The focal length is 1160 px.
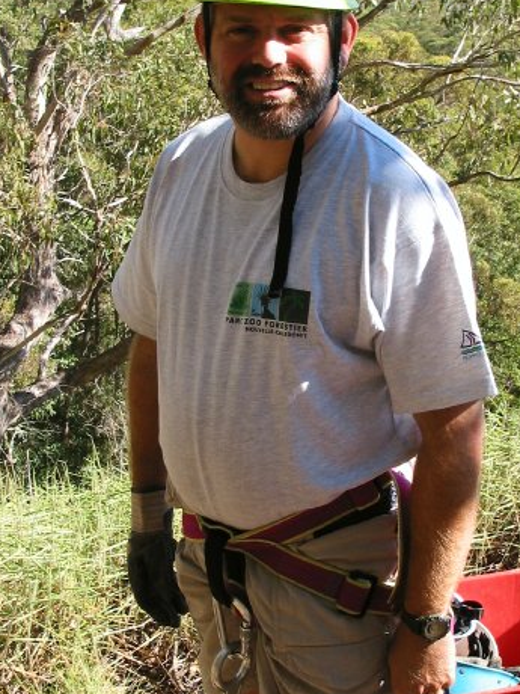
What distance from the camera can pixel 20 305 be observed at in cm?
970

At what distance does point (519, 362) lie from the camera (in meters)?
8.72

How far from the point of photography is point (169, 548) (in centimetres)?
227

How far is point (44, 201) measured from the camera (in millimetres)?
7561

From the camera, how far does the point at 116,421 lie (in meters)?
12.0

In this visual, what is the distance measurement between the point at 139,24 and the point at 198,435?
10202 millimetres

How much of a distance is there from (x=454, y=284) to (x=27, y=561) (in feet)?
5.77

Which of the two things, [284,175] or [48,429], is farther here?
[48,429]

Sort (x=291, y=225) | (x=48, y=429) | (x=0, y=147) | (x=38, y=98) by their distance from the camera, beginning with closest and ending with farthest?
(x=291, y=225), (x=0, y=147), (x=38, y=98), (x=48, y=429)

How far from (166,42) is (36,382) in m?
3.75

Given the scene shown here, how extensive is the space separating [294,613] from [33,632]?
4.10ft

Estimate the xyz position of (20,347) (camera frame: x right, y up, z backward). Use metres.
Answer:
(-1.86, -0.01, -9.13)

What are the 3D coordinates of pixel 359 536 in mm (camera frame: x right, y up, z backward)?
(159, -302, -1842)

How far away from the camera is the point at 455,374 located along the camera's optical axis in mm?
1615

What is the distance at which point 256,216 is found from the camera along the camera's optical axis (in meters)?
1.77

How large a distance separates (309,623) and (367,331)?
0.51 meters

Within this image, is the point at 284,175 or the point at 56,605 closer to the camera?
the point at 284,175

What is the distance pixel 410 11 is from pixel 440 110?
111cm

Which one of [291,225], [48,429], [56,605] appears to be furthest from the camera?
[48,429]

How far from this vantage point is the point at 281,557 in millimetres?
1864

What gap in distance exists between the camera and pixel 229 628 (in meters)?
2.01

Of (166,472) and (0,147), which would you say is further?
(0,147)

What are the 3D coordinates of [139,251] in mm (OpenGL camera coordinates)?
(-210, 167, -2048)
